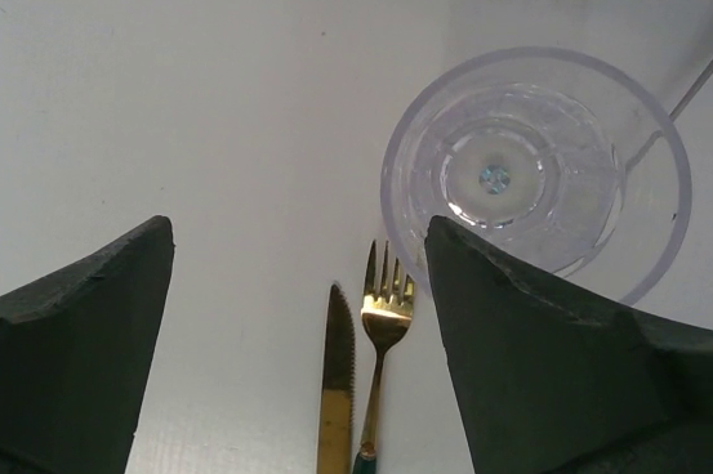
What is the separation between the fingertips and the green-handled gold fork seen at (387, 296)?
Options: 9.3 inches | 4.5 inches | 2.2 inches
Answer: 4.5 inches
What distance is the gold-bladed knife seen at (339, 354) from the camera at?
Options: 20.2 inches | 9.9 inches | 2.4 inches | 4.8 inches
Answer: 9.9 inches
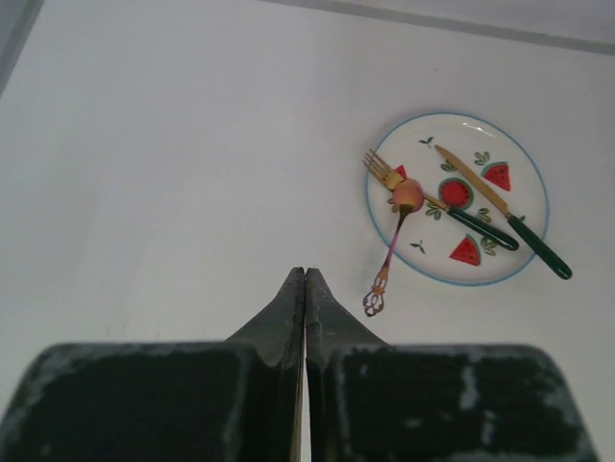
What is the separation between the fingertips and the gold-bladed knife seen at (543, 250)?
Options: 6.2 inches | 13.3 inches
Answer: 13.3 inches
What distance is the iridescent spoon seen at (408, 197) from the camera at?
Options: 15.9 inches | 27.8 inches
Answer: 15.9 inches
